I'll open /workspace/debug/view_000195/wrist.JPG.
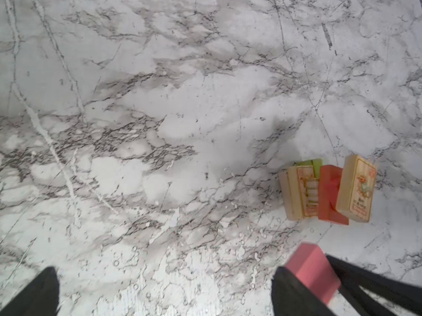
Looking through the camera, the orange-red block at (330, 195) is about 310 millimetres away.
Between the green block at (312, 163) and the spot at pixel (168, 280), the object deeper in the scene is the green block at (312, 163).
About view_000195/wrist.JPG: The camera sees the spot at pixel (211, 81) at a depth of 333 millimetres.
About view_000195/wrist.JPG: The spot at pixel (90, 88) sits 258 millimetres from the camera.
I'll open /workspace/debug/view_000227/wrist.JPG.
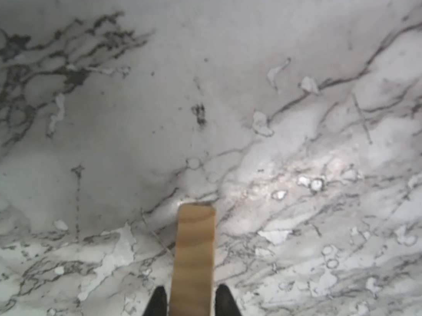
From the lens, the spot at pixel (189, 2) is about 73 millimetres away.
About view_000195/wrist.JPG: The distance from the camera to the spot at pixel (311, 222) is 374 millimetres.
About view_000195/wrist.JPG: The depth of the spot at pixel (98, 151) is 255 millimetres.
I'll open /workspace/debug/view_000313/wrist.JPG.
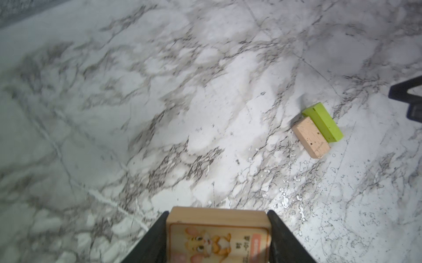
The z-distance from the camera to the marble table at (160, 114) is 226 millimetres.
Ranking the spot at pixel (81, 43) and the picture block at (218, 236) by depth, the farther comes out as the spot at pixel (81, 43).
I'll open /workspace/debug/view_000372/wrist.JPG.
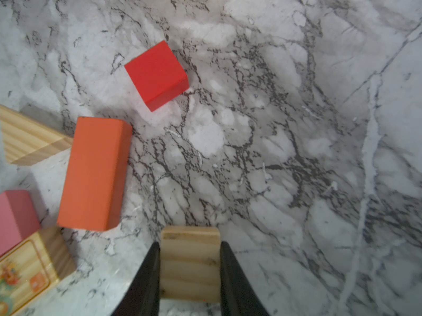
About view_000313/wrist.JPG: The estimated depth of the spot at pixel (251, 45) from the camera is 258 millimetres.
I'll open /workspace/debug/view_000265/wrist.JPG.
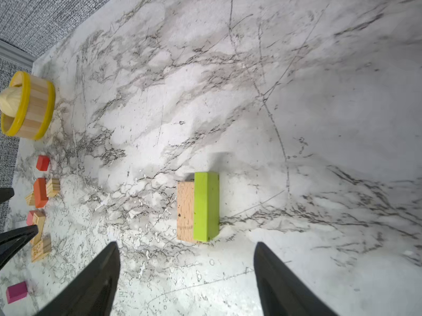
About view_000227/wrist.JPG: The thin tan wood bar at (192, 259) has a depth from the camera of 91 millimetres.
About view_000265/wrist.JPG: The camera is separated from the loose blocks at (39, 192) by 360 millimetres.
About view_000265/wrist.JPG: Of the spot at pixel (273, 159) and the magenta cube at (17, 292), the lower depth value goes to the spot at pixel (273, 159).
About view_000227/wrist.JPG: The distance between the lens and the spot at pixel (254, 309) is 128 millimetres.
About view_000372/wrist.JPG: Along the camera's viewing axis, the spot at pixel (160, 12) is 127 millimetres out.
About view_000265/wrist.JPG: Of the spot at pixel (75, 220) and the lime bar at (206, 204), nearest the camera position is the lime bar at (206, 204).
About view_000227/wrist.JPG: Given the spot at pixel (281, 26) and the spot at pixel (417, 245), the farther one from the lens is the spot at pixel (417, 245).
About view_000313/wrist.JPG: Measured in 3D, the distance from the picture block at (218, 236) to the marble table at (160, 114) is 188 millimetres.
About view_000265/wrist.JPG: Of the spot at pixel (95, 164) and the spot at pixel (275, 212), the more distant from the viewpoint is the spot at pixel (95, 164).
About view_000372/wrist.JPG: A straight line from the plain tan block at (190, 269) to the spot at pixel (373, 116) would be 135 millimetres long.
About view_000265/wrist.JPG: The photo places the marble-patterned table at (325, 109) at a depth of 164 millimetres.
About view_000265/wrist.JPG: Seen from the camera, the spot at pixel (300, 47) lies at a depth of 177 millimetres.
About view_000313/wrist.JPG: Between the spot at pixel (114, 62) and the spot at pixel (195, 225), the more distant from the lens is the spot at pixel (114, 62).
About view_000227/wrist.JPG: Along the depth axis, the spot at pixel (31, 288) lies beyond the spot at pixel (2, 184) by 21 millimetres.
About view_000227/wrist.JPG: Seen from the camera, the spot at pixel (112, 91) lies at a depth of 81 millimetres.
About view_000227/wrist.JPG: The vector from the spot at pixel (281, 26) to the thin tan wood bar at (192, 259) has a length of 76 millimetres.
